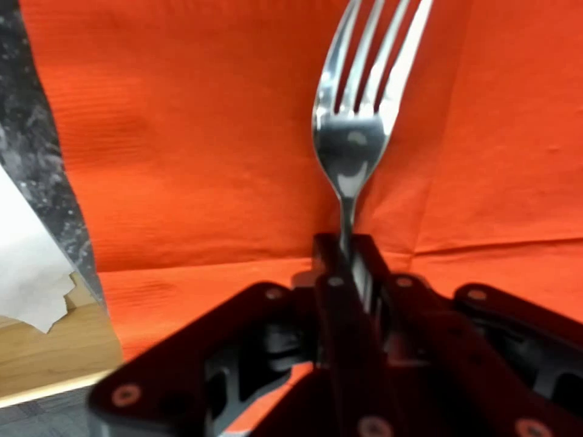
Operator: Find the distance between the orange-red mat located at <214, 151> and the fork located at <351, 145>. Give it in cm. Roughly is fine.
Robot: 5
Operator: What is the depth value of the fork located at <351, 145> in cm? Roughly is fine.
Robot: 15
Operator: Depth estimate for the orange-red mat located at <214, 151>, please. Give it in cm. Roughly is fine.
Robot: 15
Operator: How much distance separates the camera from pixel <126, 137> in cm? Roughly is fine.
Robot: 14
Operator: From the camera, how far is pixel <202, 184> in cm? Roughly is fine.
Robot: 16
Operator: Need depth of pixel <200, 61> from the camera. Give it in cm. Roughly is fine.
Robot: 13
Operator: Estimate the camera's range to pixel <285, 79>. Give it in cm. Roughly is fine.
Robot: 14
